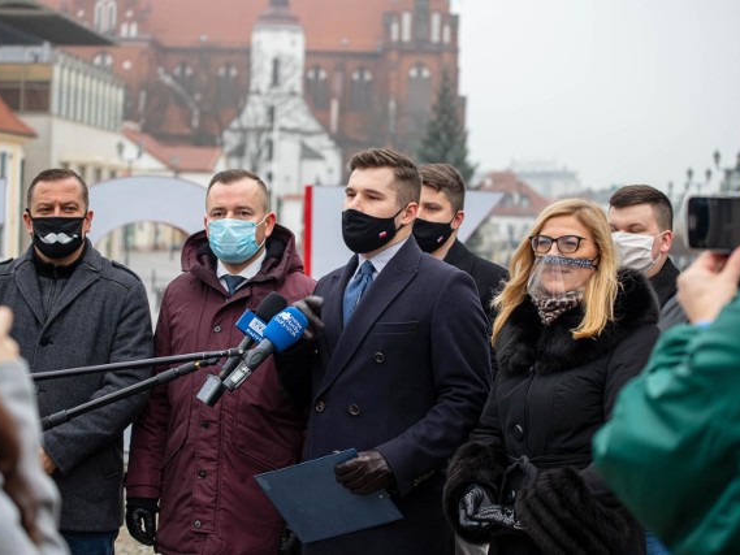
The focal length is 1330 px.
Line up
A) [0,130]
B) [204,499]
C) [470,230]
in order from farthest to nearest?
1. [0,130]
2. [470,230]
3. [204,499]

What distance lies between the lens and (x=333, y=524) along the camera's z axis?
5093 mm

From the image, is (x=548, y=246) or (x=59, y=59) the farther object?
(x=59, y=59)

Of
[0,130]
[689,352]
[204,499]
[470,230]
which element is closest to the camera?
[689,352]

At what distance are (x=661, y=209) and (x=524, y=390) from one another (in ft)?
7.37

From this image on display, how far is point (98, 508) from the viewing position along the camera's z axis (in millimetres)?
5719

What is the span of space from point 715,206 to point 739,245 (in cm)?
12

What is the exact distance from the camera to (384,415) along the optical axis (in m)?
5.23

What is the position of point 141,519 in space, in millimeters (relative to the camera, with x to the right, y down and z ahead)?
(-992, 1048, 5767)

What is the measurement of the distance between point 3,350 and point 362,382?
9.76 ft

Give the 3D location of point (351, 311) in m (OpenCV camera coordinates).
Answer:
(-0.07, 0.14, 5.46)

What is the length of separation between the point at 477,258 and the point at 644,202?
3.36ft

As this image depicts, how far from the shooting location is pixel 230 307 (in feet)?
19.6

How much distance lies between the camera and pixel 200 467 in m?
5.69

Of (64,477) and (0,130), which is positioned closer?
(64,477)

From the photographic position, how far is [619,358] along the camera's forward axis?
4.63 meters

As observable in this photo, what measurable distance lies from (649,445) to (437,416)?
2657mm

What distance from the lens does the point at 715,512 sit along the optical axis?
253cm

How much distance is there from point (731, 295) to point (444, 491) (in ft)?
7.63

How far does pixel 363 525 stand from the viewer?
5090 millimetres

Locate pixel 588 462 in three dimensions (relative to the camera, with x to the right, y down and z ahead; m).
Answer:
(0.75, 0.63, 4.58)

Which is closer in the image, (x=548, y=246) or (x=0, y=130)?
(x=548, y=246)

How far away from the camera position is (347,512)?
16.7 ft
